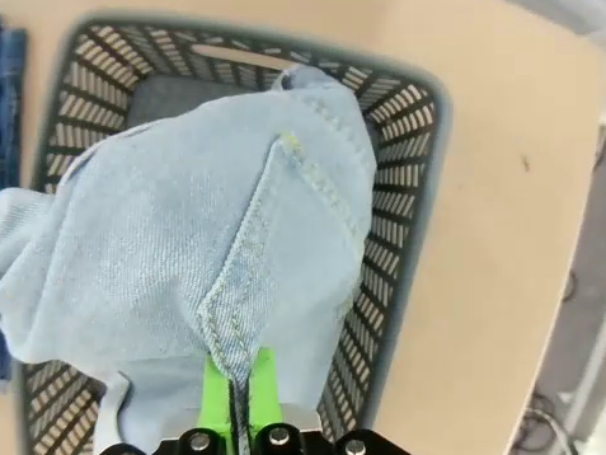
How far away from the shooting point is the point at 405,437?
396 mm

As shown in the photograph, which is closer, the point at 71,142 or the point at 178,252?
the point at 178,252

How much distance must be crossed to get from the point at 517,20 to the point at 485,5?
0.108 ft

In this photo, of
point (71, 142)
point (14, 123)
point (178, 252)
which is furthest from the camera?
point (14, 123)

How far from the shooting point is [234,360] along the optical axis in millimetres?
128

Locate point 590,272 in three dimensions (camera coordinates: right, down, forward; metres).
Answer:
(0.955, 0.135, 1.312)

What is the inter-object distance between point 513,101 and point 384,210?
0.165 m

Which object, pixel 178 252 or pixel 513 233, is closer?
pixel 178 252

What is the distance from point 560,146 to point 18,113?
18.95 inches

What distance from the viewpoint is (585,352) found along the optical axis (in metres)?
1.366

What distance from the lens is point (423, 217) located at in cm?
24.6

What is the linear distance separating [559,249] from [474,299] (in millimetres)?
97

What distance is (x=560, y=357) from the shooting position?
1378mm

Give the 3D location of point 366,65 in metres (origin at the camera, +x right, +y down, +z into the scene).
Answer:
(0.036, -0.095, 0.254)

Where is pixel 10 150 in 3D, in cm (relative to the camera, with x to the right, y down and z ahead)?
(-24.9, -7.0, 33.1)

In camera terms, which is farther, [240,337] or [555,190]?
[555,190]

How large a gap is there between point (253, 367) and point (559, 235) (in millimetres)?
354

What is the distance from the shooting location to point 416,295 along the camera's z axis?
14.94 inches

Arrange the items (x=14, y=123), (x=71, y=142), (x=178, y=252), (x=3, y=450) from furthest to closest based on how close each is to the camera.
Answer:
(x=3, y=450), (x=14, y=123), (x=71, y=142), (x=178, y=252)

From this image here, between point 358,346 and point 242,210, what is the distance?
19.7 centimetres

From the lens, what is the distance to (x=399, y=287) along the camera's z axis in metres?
0.252

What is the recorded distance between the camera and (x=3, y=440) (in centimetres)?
39.3

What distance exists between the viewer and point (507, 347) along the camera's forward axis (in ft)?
1.273
